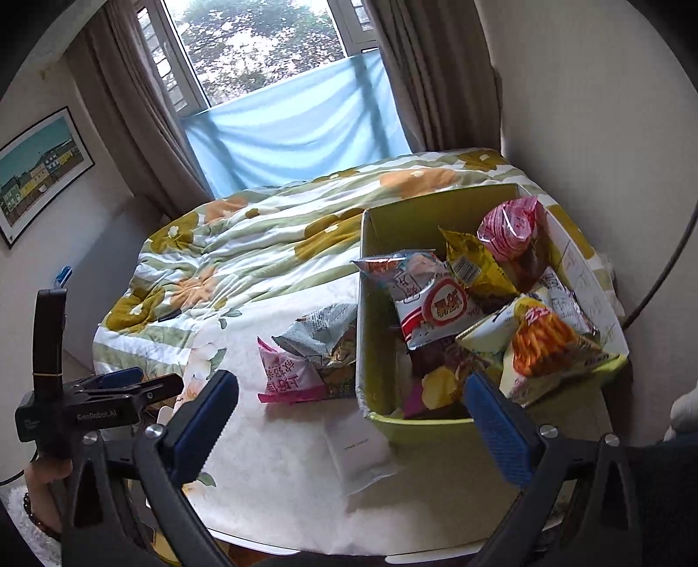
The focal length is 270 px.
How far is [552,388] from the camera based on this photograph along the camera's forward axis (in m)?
0.161

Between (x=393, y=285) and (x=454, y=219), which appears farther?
(x=454, y=219)

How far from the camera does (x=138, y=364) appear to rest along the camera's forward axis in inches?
31.23

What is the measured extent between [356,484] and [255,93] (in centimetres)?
183.4

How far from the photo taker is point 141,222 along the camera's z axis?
4.312ft

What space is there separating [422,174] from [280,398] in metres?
1.008

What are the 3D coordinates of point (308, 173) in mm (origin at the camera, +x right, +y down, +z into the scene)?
(-274, -816, 1626)

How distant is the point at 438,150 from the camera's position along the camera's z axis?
4.439 ft

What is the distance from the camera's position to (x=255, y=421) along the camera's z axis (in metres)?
0.365

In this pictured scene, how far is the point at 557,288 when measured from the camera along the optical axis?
25.5 cm

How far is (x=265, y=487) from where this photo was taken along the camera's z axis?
0.943ft

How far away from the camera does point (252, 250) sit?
1.079 meters

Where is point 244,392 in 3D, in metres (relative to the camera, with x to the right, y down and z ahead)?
(-0.176, 0.161, 0.406)

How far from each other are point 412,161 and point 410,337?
1218 millimetres

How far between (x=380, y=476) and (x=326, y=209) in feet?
3.245

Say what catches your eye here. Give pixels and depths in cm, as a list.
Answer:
- grey snack bag (325, 332): 32.5 cm
- flat white packet (360, 449): 29.9 cm
- blue sheet (297, 122): 138.0 cm
- green cardboard box (371, 345): 27.9 cm
- pink snack bag (286, 377): 35.8 cm
- flowered quilt (244, 244): 110.0 cm

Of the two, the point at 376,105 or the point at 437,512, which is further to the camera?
the point at 376,105

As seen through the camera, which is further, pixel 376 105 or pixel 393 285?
pixel 376 105
